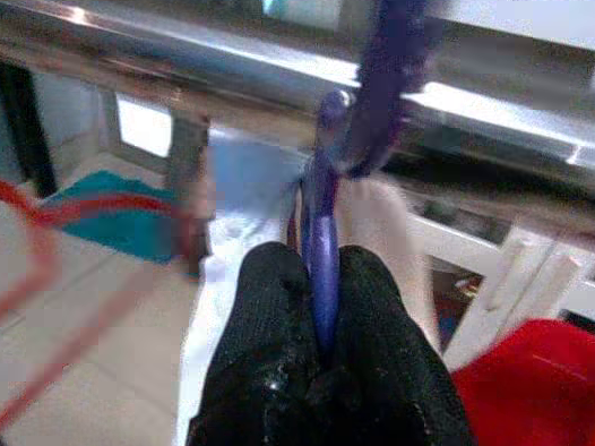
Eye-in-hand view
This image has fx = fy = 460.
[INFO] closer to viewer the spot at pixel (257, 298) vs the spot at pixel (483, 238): spot at pixel (257, 298)
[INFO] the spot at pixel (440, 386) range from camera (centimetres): 6
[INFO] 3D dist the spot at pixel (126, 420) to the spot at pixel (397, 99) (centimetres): 100
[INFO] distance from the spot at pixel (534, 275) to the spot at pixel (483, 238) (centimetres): 9
